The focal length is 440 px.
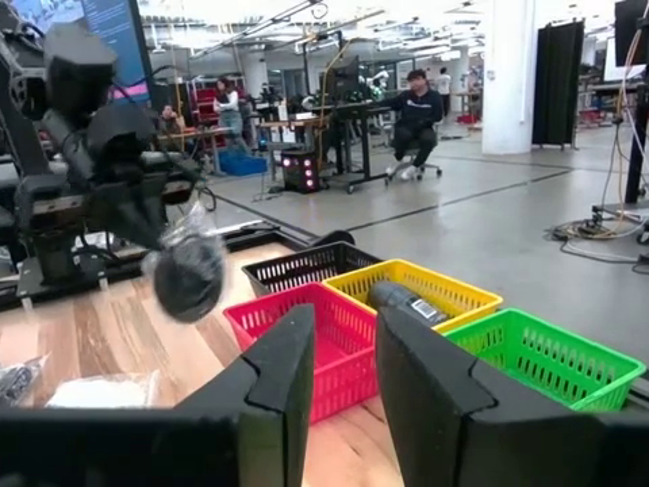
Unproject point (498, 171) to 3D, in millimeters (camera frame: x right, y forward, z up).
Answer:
(1987, 5108, 830)

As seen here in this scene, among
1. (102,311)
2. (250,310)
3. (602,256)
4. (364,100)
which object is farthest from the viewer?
(364,100)

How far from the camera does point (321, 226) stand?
3678 mm

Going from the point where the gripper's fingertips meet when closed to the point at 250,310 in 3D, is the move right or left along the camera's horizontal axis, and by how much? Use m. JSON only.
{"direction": "left", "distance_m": 0.083}

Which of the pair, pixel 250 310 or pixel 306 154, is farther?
pixel 306 154

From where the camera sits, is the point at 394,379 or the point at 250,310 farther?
the point at 250,310

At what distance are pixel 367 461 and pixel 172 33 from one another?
5.166 m

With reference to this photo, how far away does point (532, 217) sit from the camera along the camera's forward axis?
3.590 meters

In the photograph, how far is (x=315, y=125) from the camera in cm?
454.2

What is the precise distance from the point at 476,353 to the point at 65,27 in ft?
1.650

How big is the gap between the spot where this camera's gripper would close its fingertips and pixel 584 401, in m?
0.257

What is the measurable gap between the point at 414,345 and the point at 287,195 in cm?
482.6

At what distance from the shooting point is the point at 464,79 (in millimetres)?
5417

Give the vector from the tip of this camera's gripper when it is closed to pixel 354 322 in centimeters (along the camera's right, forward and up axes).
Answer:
(2.4, 32.5, -5.9)

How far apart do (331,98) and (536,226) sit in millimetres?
2262

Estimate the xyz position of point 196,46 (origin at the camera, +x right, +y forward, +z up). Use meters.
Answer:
(-1.402, 4.719, 2.152)

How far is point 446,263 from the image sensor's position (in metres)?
2.840

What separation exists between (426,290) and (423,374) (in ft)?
1.436

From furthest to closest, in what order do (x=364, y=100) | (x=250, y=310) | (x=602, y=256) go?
(x=364, y=100), (x=602, y=256), (x=250, y=310)

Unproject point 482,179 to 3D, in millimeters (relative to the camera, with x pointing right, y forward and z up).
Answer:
(1722, 4881, 705)

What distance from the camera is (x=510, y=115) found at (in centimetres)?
492.0

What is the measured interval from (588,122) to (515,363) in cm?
653.5

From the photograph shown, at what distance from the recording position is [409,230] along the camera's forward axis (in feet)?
11.552

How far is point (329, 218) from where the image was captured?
387.1cm

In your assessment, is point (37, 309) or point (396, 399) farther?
point (37, 309)

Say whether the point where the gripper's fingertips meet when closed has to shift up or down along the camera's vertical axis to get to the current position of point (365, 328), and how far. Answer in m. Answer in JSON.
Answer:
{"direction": "down", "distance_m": 0.062}

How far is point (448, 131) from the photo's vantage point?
577.1cm
